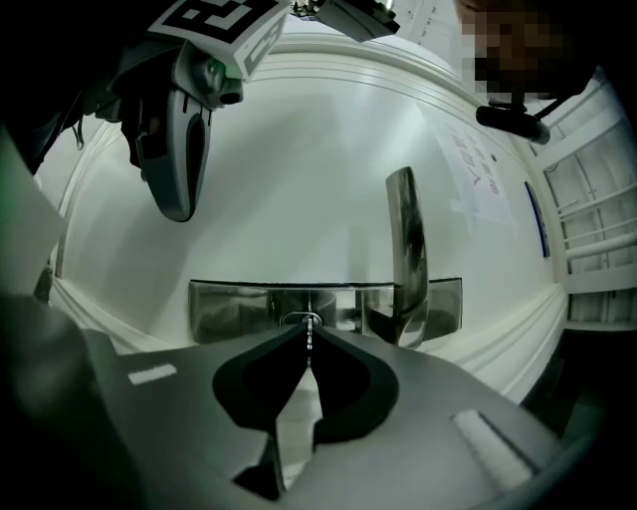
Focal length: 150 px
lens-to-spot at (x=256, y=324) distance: 5.5 inches
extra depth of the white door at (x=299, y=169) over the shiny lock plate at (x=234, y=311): 1.5 inches
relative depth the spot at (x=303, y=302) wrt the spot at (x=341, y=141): -1.7 inches
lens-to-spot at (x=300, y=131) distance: 7.6 inches
